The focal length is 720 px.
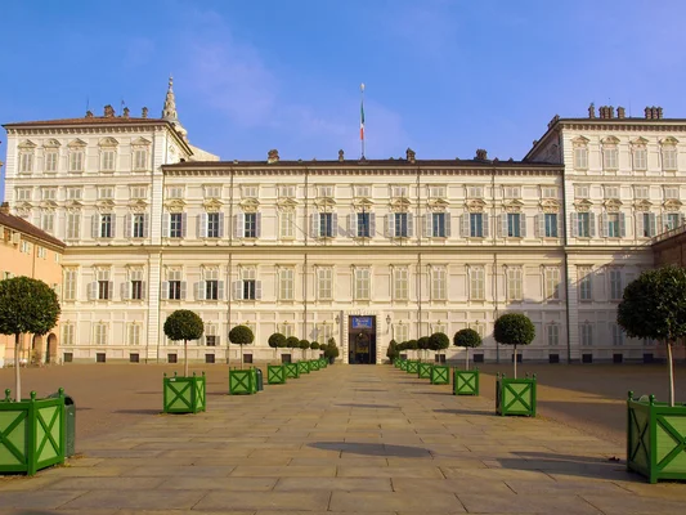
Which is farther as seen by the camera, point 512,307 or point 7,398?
point 512,307

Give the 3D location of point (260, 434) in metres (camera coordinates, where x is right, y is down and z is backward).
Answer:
(-1.64, 3.52, -14.37)

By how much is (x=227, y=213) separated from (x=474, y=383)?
127 feet

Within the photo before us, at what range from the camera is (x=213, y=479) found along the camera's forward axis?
31.5 feet

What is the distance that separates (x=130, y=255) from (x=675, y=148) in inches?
1827

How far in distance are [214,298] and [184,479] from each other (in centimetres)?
5091

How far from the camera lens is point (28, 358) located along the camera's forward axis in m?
53.7

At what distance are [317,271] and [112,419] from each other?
1677 inches

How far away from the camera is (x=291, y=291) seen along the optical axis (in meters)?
59.7

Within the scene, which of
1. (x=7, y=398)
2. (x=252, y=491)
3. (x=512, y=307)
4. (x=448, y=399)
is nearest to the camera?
(x=252, y=491)

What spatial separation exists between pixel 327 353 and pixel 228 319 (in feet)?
29.2

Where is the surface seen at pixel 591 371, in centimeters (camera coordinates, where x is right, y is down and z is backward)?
(1593, 731, -4630)

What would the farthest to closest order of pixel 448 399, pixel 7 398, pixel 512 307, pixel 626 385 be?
pixel 512 307
pixel 626 385
pixel 448 399
pixel 7 398

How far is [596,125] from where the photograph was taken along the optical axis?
6055 centimetres

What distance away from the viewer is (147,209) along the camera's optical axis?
197 ft

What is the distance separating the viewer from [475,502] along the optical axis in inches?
329

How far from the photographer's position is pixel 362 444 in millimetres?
12914

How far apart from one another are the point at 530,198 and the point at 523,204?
818 mm

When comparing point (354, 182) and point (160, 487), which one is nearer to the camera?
point (160, 487)

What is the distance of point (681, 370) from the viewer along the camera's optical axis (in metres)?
45.2

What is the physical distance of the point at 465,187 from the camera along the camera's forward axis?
60.5 m

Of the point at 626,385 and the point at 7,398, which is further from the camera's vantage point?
the point at 626,385

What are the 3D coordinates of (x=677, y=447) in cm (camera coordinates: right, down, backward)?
(447, 254, -965)
